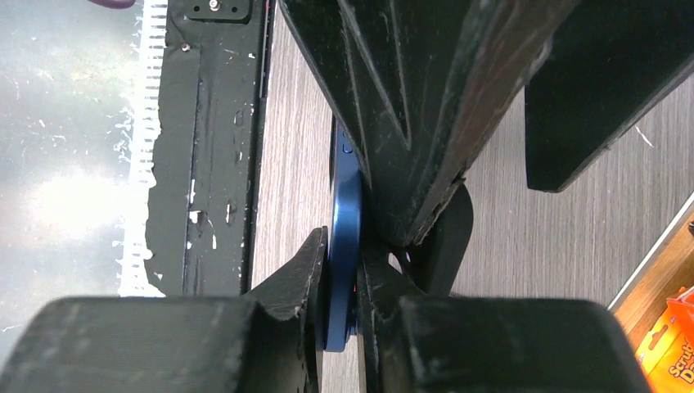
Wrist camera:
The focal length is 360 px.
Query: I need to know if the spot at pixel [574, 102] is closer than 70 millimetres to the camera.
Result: Nope.
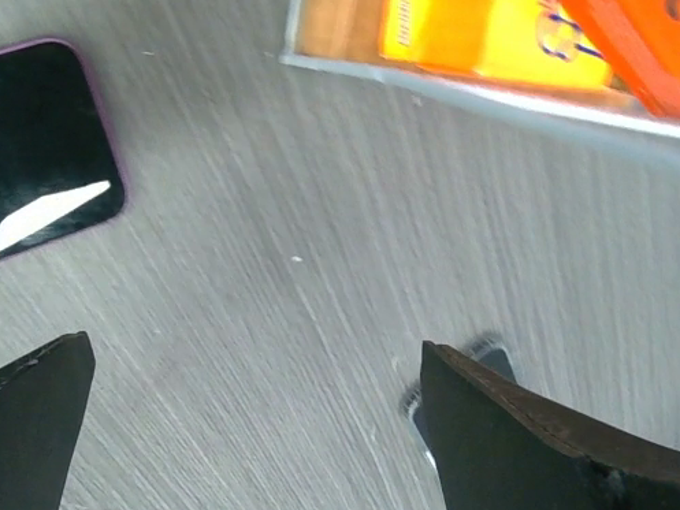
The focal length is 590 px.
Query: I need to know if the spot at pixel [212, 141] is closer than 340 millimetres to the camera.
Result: Yep.
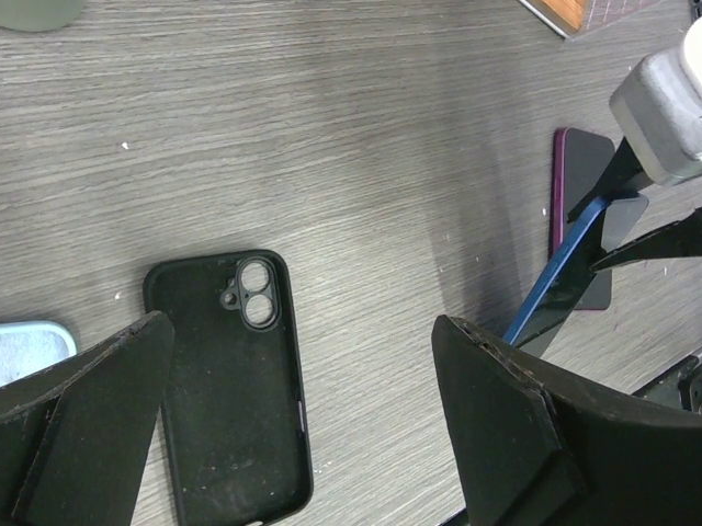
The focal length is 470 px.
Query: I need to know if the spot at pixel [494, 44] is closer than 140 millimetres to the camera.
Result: Nope.
